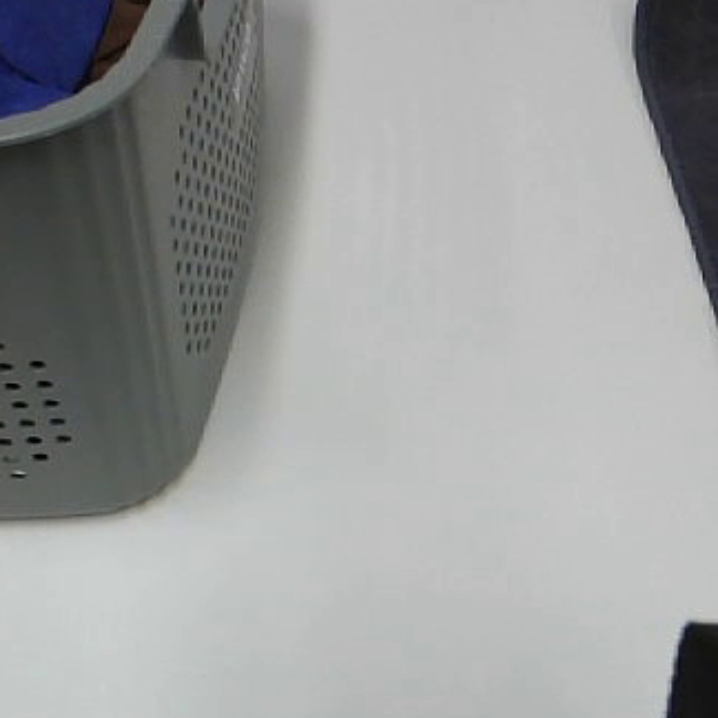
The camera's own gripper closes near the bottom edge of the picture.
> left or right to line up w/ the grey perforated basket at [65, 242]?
left
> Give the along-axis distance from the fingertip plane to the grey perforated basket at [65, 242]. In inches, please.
about 8 in
